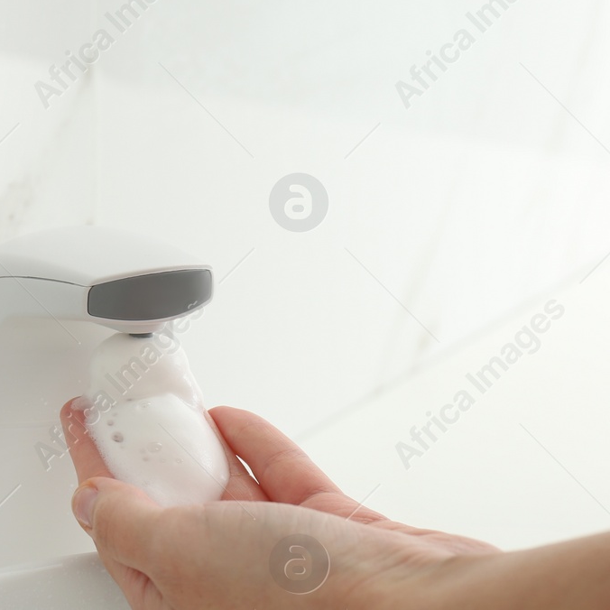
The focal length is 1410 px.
Query: Checking: how far is the white foam soap at (x=154, y=421) from my camera right now (cm)?
Result: 54.1 centimeters
Query: What's the camera's distance to the gray sensor panel on dispenser at (x=152, y=295) (cm)?
Result: 52.2 centimeters
Query: depth from camera for point (x=323, y=578)
I need it in cm.
Result: 48.2 centimeters
Query: depth of point (x=204, y=526)
I need it in cm.
Result: 49.1 centimeters
Query: What's the length of the vector from point (x=323, y=578) to the white foam soap at (x=154, y=421) (cm)?
Result: 9.7 centimeters
Query: How far does the camera sit from point (x=258, y=559) (cm)?
Result: 48.3 centimeters
Query: Estimate the distance from the camera to point (x=330, y=587). I need it in cm.
Result: 47.7 centimeters
Query: What is the direct line distance between the gray sensor panel on dispenser at (x=152, y=295) and point (x=330, y=587) (cm)?
Result: 12.6 centimeters
